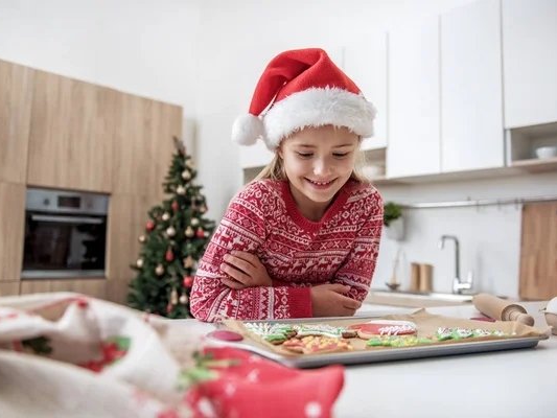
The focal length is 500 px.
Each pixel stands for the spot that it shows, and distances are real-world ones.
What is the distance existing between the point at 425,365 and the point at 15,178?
328 centimetres

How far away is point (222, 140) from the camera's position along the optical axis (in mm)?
4626

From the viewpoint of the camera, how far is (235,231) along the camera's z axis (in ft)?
4.13

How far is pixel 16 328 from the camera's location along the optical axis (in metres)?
0.43

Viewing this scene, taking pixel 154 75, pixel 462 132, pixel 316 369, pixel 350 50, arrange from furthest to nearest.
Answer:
1. pixel 154 75
2. pixel 350 50
3. pixel 462 132
4. pixel 316 369

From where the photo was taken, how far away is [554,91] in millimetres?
2454

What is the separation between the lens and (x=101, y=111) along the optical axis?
12.4 feet

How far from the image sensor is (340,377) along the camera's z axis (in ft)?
1.26

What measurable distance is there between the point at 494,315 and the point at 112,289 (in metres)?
3.17

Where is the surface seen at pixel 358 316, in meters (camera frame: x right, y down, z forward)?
(0.19, 0.25, 1.18)

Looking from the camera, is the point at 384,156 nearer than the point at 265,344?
No

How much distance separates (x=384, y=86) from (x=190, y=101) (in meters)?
2.31

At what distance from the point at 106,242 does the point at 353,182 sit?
2.77 metres

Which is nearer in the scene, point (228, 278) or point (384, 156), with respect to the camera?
point (228, 278)

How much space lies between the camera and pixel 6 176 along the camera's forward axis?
3.28 m

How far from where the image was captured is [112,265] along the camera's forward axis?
3.79 metres

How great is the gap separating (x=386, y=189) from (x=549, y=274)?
1.19 m

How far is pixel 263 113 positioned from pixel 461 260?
2.07 metres

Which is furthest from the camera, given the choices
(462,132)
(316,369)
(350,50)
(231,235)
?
(350,50)

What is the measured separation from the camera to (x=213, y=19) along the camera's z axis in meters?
4.92

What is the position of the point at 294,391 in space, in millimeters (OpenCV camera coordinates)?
(12, 136, 377)

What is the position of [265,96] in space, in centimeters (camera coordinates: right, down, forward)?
(-4, -32, 145)

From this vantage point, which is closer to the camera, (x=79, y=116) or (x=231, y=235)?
(x=231, y=235)
